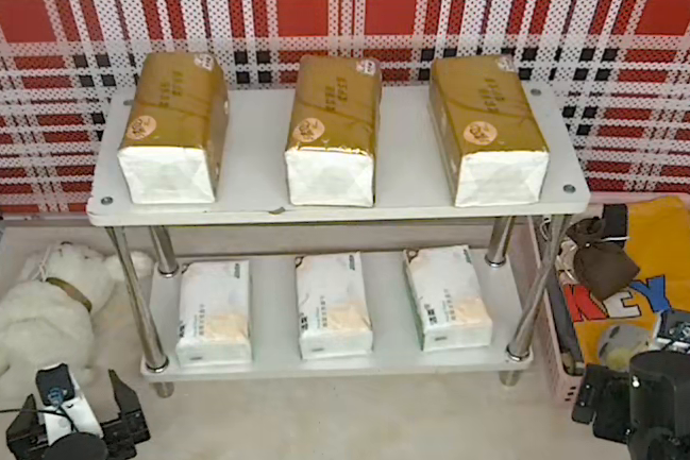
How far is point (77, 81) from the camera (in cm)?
109.6
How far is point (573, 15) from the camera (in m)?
1.025
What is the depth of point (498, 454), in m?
0.980
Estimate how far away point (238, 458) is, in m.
0.971
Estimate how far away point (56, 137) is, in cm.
117.2
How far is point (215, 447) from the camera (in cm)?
98.5
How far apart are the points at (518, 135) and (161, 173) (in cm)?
33.5
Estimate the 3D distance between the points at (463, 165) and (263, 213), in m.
0.198
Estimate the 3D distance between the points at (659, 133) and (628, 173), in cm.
7.9
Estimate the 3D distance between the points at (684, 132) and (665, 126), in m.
0.031
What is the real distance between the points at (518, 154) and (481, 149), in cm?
3.7
